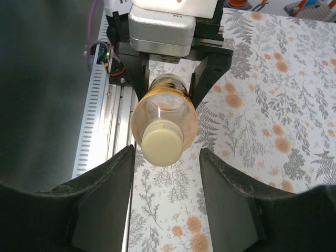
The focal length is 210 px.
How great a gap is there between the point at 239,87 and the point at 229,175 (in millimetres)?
546

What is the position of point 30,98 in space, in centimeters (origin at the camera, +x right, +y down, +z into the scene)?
(-33.7, -6.4, 49.8)

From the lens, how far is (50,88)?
516 millimetres

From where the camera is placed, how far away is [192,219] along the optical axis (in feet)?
1.462

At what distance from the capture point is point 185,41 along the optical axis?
5.22 inches

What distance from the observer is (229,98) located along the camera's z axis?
1.879 ft

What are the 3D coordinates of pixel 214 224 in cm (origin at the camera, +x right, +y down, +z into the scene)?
(2.2, 4.8, 9.9)

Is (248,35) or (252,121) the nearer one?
(252,121)

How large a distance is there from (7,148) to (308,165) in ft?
2.368

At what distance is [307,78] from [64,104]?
0.710 meters

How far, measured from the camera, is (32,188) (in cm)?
42.7

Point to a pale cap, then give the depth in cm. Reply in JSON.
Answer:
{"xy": [161, 147], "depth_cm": 14.3}

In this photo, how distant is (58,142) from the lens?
0.470m

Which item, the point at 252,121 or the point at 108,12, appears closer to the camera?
the point at 108,12

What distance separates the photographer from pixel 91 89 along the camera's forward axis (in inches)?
20.79

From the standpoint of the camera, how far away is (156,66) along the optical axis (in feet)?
1.909

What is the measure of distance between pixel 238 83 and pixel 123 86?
0.326 meters
